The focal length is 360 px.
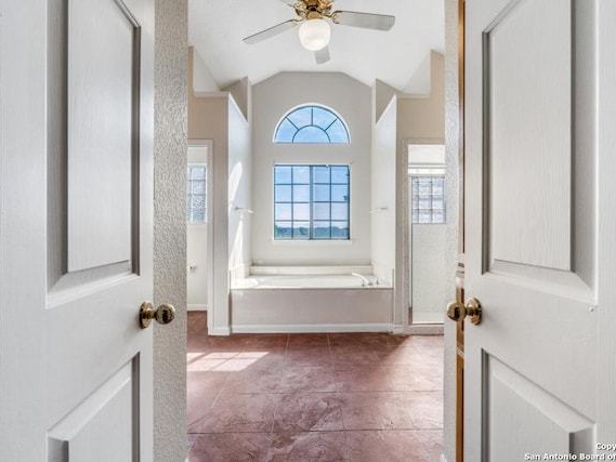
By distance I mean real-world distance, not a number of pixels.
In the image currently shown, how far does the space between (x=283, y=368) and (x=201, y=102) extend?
271 centimetres

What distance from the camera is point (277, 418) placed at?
2060 mm

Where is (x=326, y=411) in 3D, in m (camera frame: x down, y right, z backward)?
(1.06, 0.11, -2.11)

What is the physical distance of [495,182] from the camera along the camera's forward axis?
76 centimetres

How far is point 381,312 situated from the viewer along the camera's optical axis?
374 centimetres

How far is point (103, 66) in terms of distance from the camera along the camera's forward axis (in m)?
0.66

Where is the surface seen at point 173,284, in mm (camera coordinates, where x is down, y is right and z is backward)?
(194, -489, -1327)

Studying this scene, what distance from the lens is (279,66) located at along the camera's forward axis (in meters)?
4.79

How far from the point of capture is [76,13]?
0.58 metres

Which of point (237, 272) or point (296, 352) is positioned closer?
point (296, 352)

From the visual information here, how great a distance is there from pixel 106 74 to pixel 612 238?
85cm

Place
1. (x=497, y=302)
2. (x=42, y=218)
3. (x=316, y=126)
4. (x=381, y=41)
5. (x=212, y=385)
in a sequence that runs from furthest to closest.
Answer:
(x=316, y=126) → (x=381, y=41) → (x=212, y=385) → (x=497, y=302) → (x=42, y=218)

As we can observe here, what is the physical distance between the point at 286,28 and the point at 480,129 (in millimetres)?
2309

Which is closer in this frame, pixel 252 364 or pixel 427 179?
pixel 252 364

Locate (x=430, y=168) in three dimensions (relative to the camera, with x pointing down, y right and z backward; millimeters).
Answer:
(-690, 1349, -3923)

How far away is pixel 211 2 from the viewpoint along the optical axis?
328 centimetres

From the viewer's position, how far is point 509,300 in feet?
2.29

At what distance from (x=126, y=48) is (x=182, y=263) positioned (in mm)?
833

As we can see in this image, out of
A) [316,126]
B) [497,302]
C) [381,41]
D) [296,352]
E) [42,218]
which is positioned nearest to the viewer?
[42,218]

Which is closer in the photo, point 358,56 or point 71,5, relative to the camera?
point 71,5

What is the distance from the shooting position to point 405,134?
3.65m

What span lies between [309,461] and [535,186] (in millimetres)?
1611

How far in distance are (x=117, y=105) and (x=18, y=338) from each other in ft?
1.54
